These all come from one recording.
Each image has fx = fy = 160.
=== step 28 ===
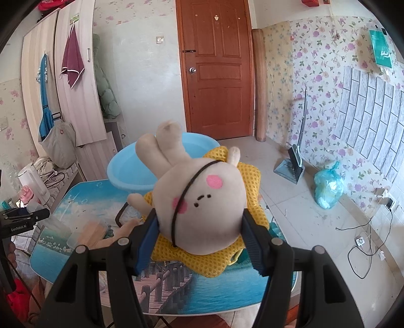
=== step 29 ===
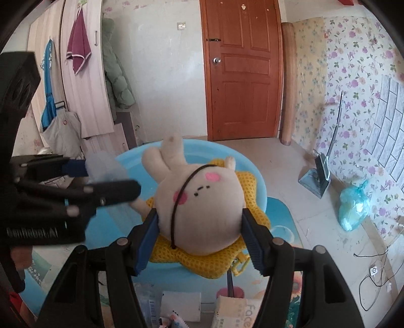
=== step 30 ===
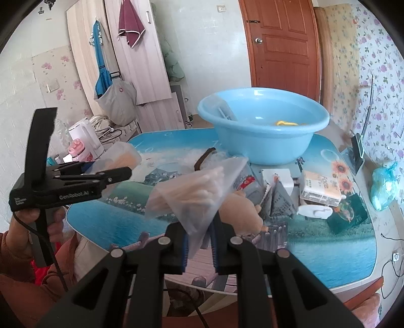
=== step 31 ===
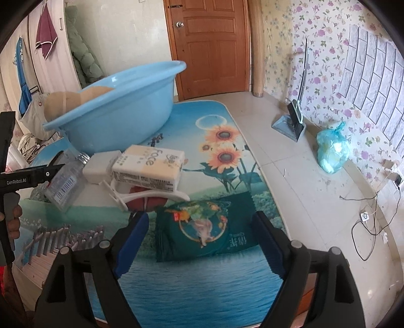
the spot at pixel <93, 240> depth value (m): 0.113
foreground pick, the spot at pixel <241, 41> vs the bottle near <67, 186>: bottle near <67, 186>
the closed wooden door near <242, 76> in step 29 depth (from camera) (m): 1.318
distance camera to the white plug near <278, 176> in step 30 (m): 0.179
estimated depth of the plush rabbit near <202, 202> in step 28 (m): 0.095
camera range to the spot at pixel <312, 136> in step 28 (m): 1.108
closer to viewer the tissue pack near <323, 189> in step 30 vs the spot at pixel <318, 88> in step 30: tissue pack near <323, 189> in step 30
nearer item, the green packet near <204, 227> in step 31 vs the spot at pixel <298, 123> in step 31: green packet near <204, 227> in step 31
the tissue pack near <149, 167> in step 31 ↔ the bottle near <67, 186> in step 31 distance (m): 0.126
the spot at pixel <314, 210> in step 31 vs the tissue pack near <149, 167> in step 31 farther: spot at pixel <314, 210> in step 31
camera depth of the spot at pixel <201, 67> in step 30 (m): 1.351
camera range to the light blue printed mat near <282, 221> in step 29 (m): 0.234
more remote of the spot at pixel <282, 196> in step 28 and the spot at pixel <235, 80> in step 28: spot at pixel <235, 80> in step 28
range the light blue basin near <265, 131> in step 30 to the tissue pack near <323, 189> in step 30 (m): 0.109
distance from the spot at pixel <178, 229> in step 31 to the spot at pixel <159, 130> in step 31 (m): 0.166
